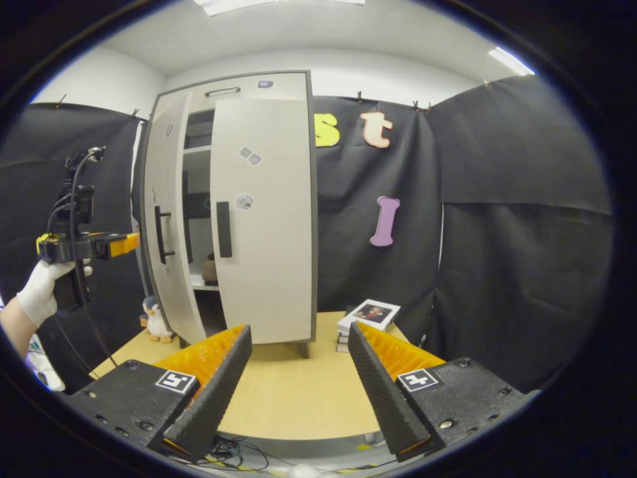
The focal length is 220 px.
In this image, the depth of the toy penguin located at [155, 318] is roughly 0.58 m.
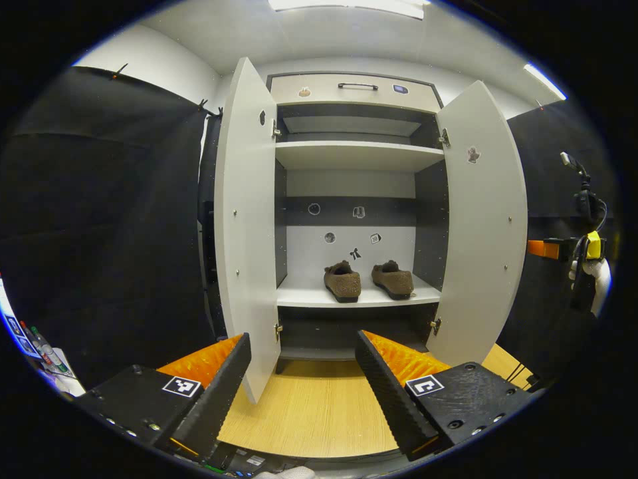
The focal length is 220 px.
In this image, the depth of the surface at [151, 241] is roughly 0.71 m.
